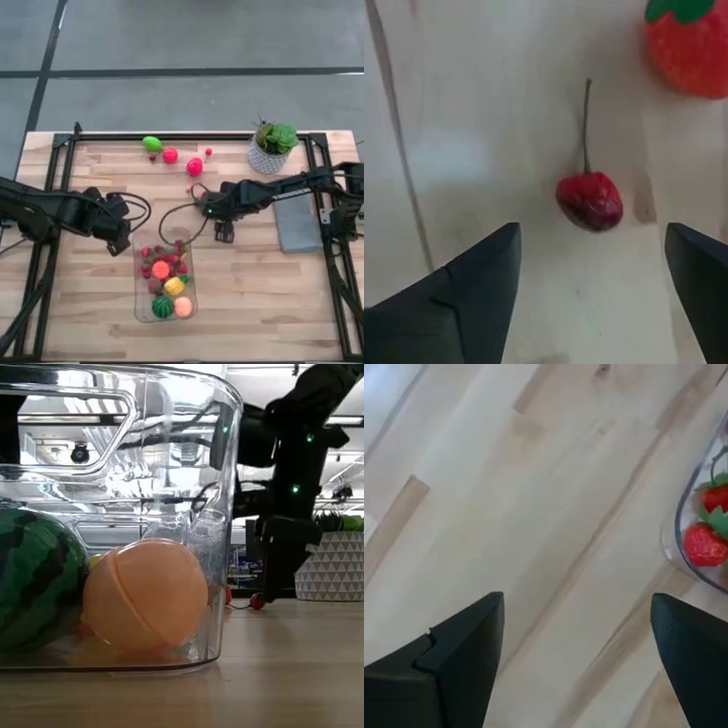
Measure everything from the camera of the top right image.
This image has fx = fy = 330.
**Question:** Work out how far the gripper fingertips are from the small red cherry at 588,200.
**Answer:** 0.5 in

